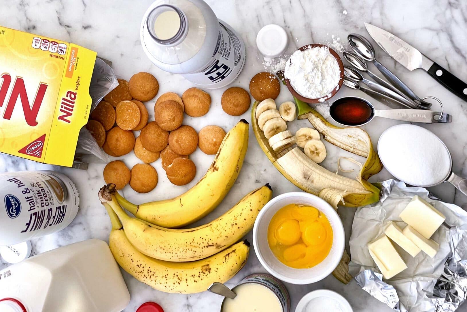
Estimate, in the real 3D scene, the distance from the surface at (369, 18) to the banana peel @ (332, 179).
218mm.
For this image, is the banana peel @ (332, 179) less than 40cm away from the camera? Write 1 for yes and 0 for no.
0
